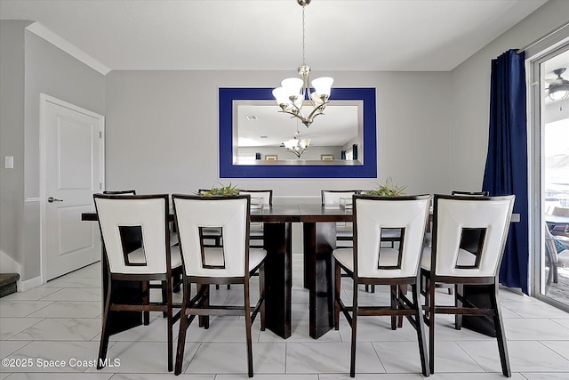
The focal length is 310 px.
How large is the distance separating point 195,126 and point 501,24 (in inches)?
140

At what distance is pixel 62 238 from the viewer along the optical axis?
3.37 metres

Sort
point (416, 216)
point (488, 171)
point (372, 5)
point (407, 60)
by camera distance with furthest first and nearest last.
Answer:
point (407, 60)
point (488, 171)
point (372, 5)
point (416, 216)

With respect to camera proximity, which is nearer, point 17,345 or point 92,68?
point 17,345

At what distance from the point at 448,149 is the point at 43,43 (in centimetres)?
486

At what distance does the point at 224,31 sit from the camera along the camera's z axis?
3076 mm

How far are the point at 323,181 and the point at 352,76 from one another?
56.7 inches

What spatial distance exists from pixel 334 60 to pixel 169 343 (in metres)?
3.42

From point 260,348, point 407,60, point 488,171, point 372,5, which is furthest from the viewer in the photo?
point 407,60

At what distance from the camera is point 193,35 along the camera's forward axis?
3150 millimetres

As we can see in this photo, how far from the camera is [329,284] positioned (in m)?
2.05

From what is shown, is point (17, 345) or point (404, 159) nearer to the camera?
point (17, 345)

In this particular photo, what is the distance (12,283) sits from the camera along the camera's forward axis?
2828 mm

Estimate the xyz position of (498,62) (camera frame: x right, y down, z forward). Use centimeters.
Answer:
(208, -124, 300)

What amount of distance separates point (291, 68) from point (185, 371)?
353 cm

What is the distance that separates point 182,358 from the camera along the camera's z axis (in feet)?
5.44

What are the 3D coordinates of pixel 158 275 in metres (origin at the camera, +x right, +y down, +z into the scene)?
(-0.72, 0.49, 1.76)

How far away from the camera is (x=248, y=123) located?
13.6 ft

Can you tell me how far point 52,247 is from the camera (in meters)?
3.24

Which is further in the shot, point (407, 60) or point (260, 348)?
point (407, 60)

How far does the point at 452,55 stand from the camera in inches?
143

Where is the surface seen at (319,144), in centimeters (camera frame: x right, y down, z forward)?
(47, -61, 412)

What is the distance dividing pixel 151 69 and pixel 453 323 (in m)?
4.37
